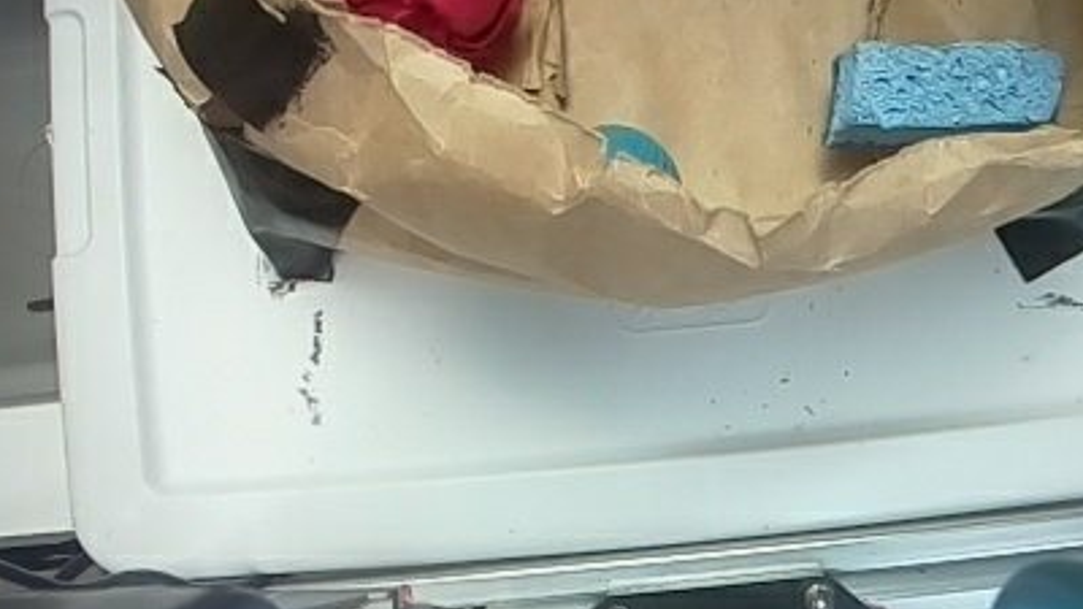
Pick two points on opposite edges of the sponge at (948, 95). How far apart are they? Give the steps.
Physical span: about 6.9 cm
Endpoints: (835, 93), (1060, 98)
Span in the image = sqrt((1060 - 835)^2 + (98 - 93)^2) = 225 px
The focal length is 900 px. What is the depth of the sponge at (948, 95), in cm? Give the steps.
Depth = focal length * physical span / span in the image = 900 * 6.9 / 225 = 27.6 cm
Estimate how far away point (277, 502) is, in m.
0.283
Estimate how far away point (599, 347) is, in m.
0.284
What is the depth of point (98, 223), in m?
0.291
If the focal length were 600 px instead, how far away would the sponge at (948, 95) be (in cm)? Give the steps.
Depth = focal length * physical span / span in the image = 600 * 6.9 / 225 = 18.4 cm
